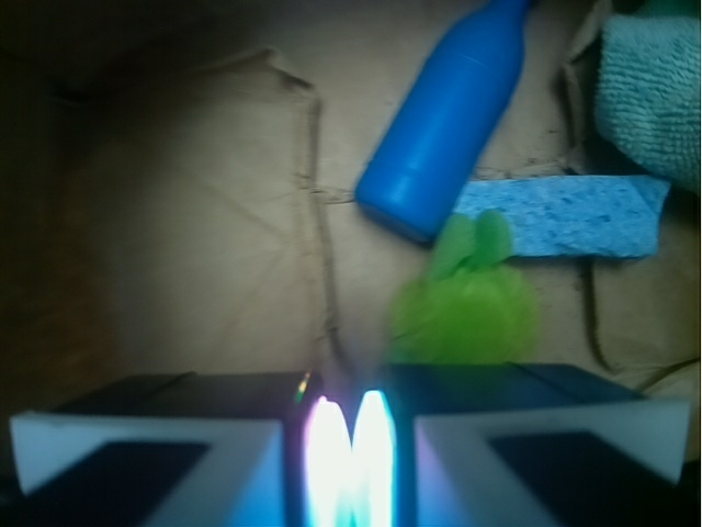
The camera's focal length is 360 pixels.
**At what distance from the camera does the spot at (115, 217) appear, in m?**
0.16 metres

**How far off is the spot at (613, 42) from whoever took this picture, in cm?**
10 centimetres

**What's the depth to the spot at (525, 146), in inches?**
6 inches

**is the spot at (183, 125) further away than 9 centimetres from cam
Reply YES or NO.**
YES

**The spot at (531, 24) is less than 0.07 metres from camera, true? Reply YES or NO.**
NO

